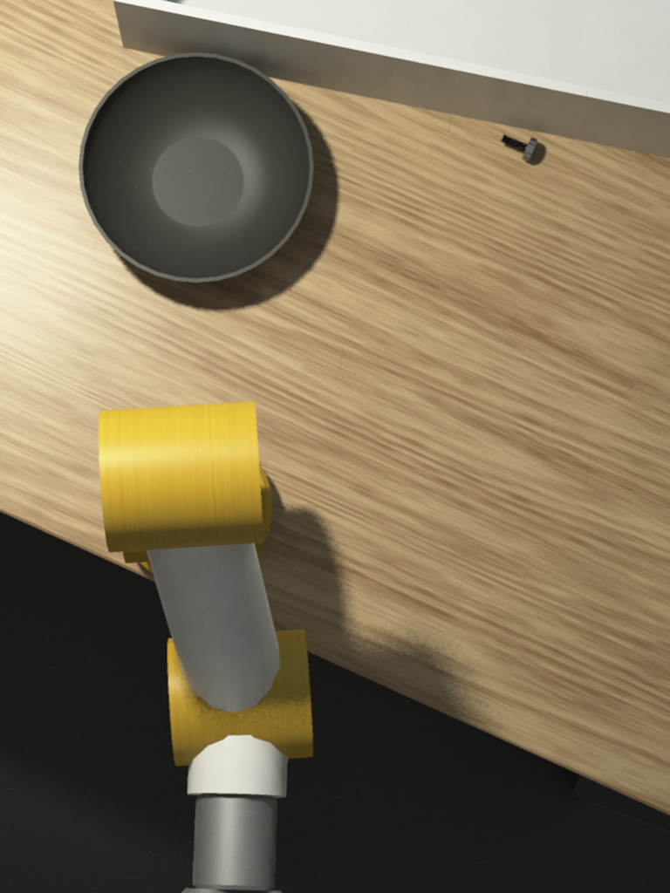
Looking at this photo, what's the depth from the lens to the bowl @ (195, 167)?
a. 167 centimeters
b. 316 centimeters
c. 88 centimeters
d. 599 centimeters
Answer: a.
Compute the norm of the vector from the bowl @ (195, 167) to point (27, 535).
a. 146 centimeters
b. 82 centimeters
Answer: b.
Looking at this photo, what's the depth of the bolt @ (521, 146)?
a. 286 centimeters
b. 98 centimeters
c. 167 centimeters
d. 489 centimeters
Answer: c.
